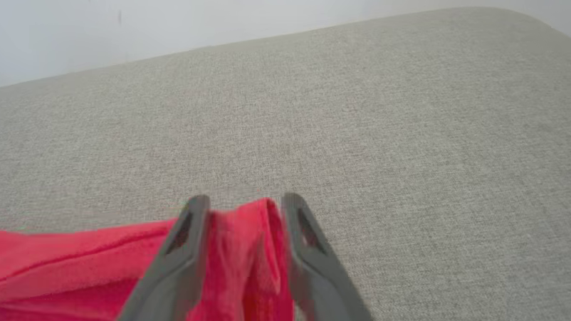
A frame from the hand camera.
1. does point (426, 43) sit closer to the lens than point (231, 173) does
nope
2. What's farther from the viewpoint: point (394, 134) or point (239, 21)? Reply in plain English.
When point (394, 134) and point (239, 21) are compared by camera distance, the farther is point (239, 21).
3. Q: distance between point (426, 43) and point (231, 173)? Reply in plain English.
Point (426, 43) and point (231, 173) are 232 mm apart.
4. please estimate depth for point (315, 132)
Reply in plain English.
In this image, the depth of point (315, 132) is roughly 239 mm.
5. Determine whether point (119, 162) is positioned at a distance of less than 300 mm from the camera.
yep
6. From the camera, how far is point (8, 206)? Reply in plain English.
In this image, the depth of point (8, 206) is roughly 209 mm.
